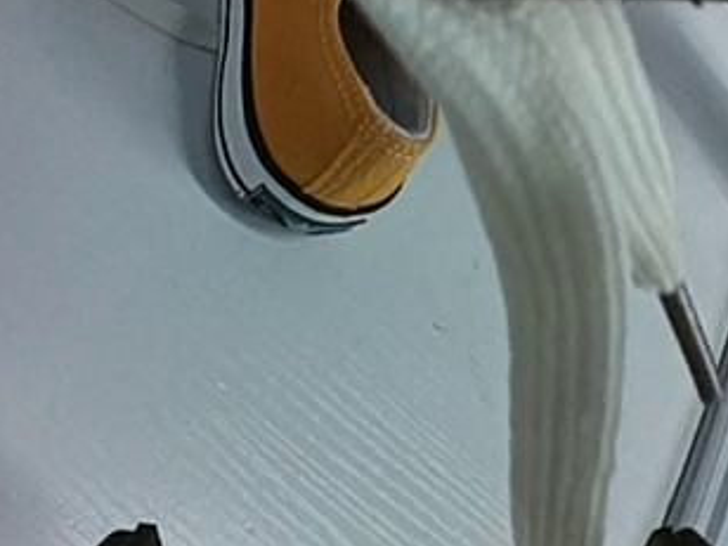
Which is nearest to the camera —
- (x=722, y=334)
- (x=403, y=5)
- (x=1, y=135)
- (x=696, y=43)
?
(x=403, y=5)

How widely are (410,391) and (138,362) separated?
0.10m

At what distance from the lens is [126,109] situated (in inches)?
10.30

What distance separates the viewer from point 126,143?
0.26 meters

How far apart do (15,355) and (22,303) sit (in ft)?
0.05

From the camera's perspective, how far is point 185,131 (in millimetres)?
272

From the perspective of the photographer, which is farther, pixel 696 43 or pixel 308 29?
pixel 696 43

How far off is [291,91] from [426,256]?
0.10m

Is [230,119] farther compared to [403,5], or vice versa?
[230,119]

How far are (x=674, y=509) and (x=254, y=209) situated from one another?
235 millimetres

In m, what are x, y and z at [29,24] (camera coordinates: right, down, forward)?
(-0.115, -0.081, 0.249)

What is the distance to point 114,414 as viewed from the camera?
23.2 centimetres

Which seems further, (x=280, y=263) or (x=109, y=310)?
(x=280, y=263)

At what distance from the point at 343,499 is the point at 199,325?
0.246 feet

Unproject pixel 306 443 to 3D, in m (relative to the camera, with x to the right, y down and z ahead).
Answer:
(-0.019, 0.057, 0.264)

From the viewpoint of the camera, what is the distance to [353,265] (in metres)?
0.29

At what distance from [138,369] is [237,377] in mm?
33

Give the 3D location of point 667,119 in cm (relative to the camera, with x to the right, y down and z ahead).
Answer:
(17.8, -8.8, 44.3)

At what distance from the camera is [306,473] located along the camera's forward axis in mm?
261

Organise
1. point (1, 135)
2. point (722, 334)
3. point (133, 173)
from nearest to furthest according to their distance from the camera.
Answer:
point (1, 135), point (133, 173), point (722, 334)

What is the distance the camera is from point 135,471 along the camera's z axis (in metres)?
0.23

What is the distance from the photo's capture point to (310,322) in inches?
10.93

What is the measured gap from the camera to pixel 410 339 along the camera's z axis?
0.30m
